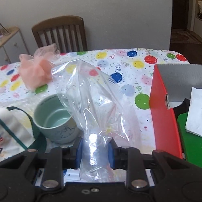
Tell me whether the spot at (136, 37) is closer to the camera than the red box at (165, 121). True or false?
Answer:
false
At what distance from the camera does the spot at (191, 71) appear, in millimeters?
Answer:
~273 mm
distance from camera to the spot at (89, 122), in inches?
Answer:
~5.6 in
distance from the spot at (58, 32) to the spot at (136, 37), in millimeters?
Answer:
~630 mm
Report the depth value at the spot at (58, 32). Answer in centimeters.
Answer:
~109.6 cm
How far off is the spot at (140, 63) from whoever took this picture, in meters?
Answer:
~0.463 m
